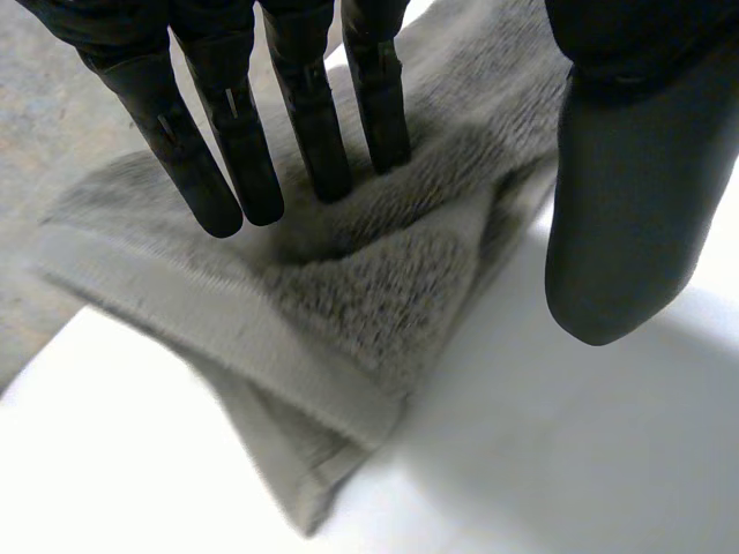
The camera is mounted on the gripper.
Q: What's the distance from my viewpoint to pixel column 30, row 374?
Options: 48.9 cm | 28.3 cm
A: 48.9 cm
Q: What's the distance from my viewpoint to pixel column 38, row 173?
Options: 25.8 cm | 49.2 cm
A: 49.2 cm
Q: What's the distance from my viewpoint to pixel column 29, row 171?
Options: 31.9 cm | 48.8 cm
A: 48.8 cm
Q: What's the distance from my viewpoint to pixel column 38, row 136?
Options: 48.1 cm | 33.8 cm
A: 48.1 cm
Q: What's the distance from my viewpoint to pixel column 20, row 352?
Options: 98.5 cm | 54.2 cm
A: 54.2 cm
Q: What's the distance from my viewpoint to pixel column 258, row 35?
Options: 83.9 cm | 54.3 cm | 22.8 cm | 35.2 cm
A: 54.3 cm
